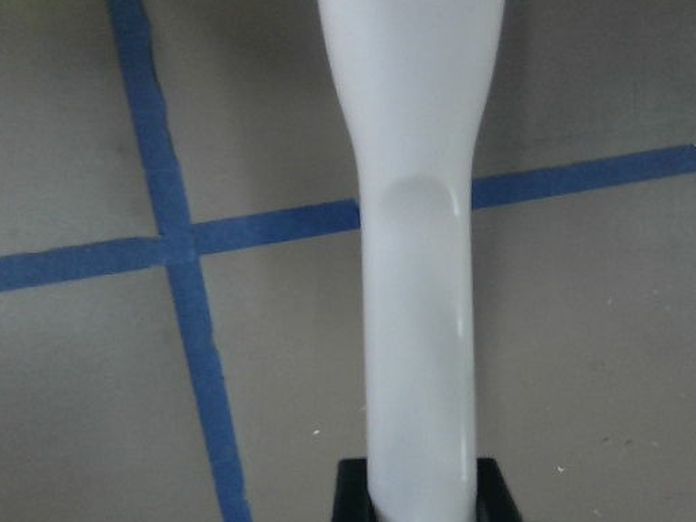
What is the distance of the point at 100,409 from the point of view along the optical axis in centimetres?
20.0

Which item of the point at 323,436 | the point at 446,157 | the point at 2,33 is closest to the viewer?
the point at 446,157

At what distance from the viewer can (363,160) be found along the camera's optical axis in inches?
5.23

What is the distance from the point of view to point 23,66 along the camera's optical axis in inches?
6.66

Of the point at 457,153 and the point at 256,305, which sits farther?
the point at 256,305

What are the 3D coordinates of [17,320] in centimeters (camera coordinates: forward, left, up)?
(18.7, 9.6, -1.7)

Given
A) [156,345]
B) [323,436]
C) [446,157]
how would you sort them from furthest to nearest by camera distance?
[323,436]
[156,345]
[446,157]

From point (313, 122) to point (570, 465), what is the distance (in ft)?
0.538

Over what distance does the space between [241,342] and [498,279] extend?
0.288 feet

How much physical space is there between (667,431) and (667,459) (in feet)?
0.045

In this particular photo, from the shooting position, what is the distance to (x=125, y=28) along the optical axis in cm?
17.1

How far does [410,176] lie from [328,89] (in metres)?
0.068

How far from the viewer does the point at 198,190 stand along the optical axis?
0.187 meters

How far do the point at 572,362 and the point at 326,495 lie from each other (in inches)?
3.98

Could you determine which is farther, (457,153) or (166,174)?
(166,174)

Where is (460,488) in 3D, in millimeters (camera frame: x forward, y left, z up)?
(131, -23, -47)

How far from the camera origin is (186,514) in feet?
0.710

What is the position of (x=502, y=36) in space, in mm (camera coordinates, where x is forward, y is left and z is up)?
(191, -47, 68)

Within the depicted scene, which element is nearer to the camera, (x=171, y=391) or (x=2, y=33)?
(x=2, y=33)

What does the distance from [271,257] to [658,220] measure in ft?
0.443

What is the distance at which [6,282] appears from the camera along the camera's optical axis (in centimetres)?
18.4

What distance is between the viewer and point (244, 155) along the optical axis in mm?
186

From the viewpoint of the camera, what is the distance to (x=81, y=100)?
17.4 centimetres
